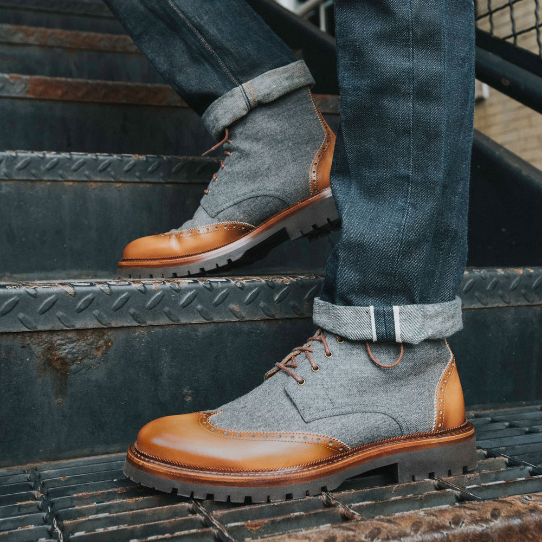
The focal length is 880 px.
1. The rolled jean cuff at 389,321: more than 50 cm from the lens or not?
Yes.
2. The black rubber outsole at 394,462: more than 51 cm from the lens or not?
Yes.
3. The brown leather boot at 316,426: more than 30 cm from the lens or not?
Yes.
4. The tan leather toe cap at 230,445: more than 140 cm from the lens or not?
No.
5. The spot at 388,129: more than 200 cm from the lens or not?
No.
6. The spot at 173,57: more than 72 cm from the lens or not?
Yes.
